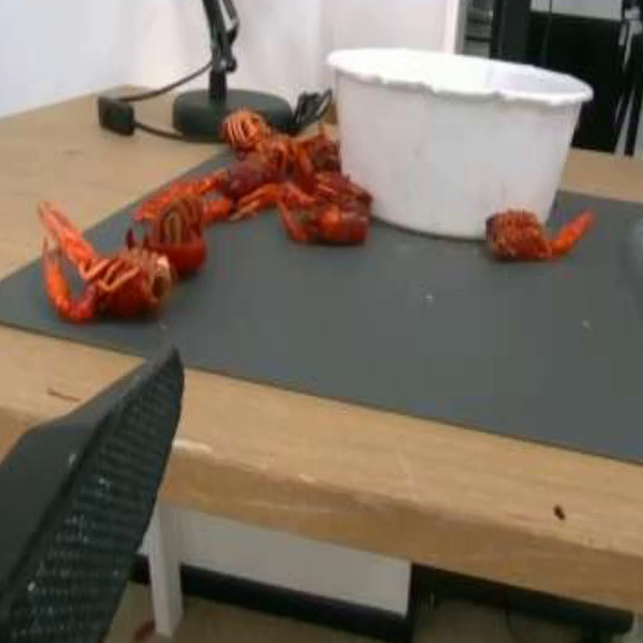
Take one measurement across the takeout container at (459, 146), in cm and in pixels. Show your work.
Real span ≈ 18.0 cm
Opposite edges: (340, 128), (564, 162)
Span in pixels = √((564 - 340)² + (162 - 128)²) = 227 px
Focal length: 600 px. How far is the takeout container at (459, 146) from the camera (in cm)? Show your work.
Depth = focal length · real span / span in pixels = 600 · 18.0 / 227 = 47.6 cm
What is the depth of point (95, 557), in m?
0.086
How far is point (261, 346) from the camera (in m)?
0.318
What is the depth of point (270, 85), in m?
0.872
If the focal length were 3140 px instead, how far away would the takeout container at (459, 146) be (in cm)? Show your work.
Depth = focal length · real span / span in pixels = 3140 · 18.0 / 227 = 249.0 cm
